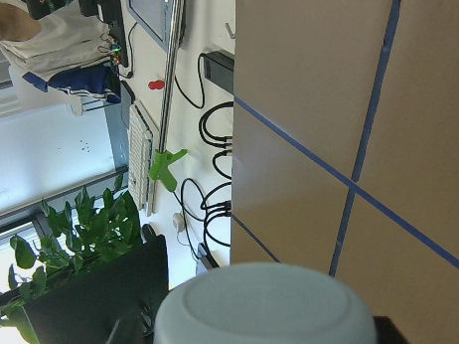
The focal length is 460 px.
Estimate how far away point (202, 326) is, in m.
0.132
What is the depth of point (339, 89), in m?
0.496
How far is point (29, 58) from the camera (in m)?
1.463
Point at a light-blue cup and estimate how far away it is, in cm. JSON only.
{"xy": [252, 334], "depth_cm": 12.8}
